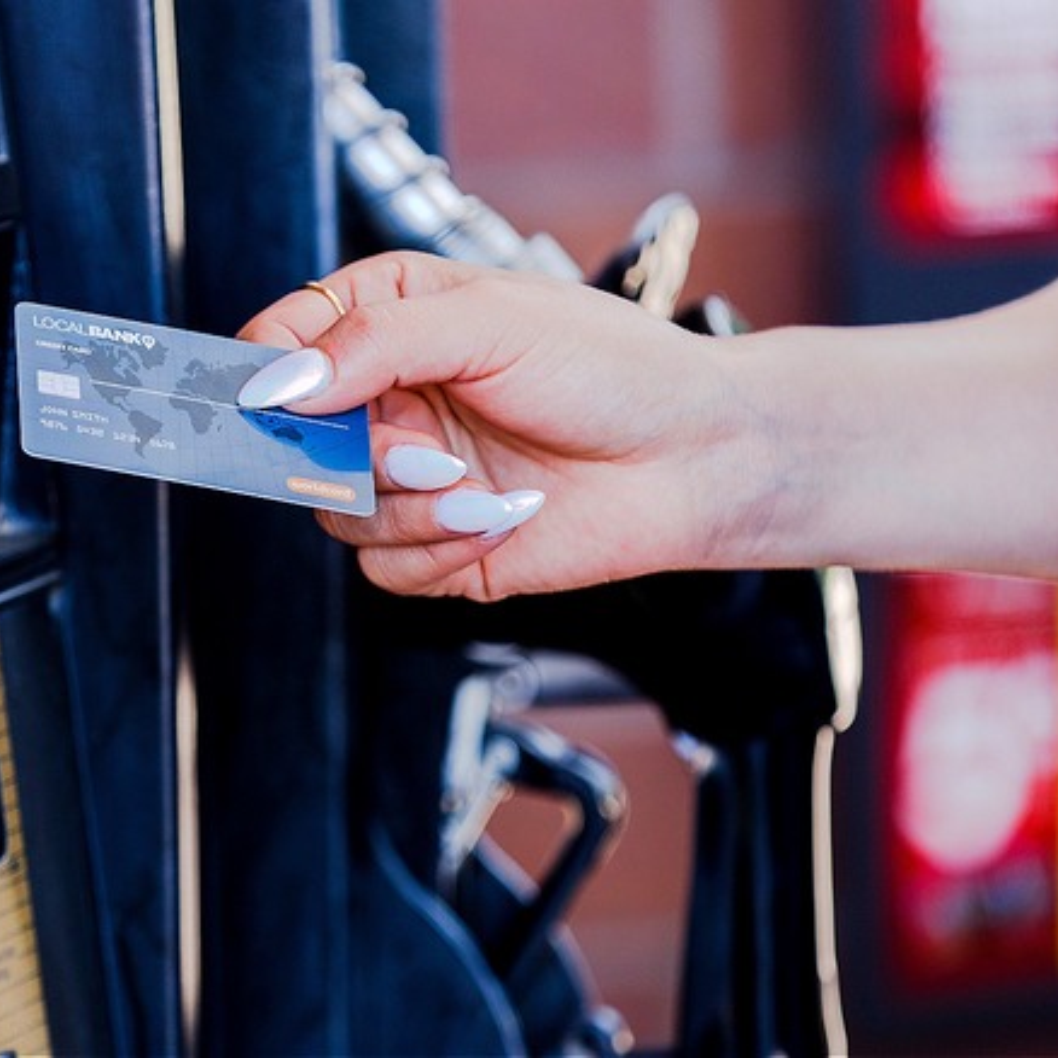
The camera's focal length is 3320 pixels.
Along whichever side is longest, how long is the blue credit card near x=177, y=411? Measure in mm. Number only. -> 88
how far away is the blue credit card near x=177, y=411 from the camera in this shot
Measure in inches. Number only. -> 30.4
